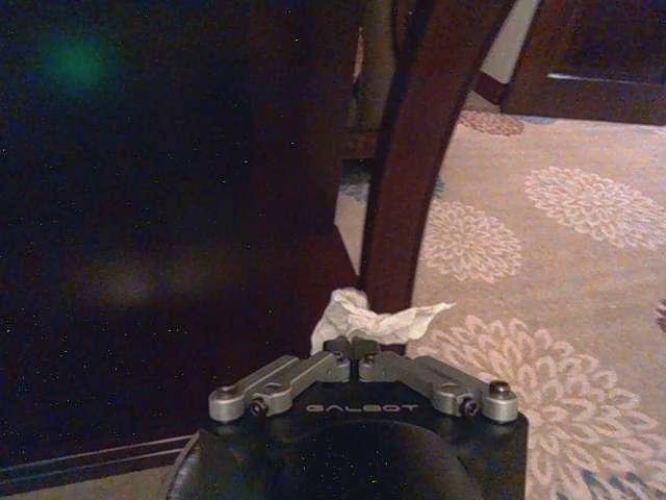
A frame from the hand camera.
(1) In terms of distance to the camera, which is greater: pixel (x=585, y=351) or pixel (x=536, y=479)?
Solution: pixel (x=585, y=351)
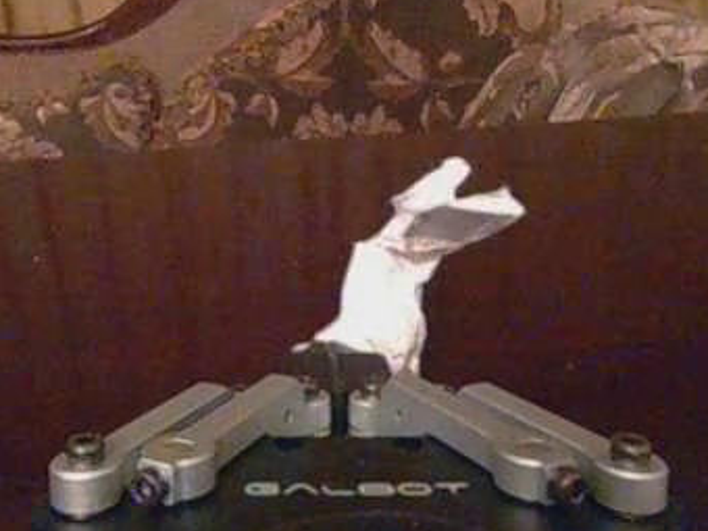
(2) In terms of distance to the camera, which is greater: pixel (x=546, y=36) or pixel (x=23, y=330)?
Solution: pixel (x=546, y=36)
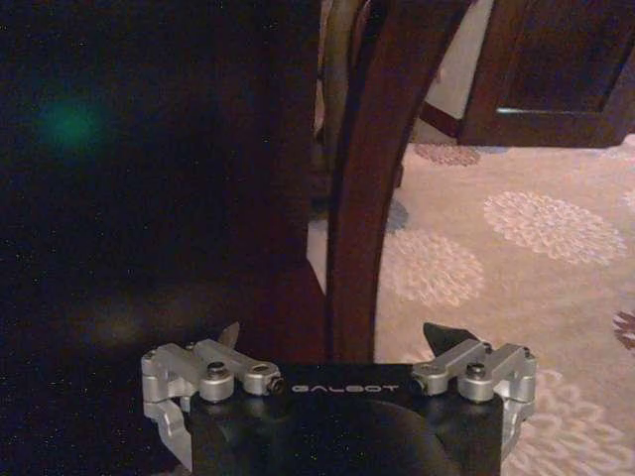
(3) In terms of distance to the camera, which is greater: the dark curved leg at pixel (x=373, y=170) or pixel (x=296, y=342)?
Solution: pixel (x=296, y=342)
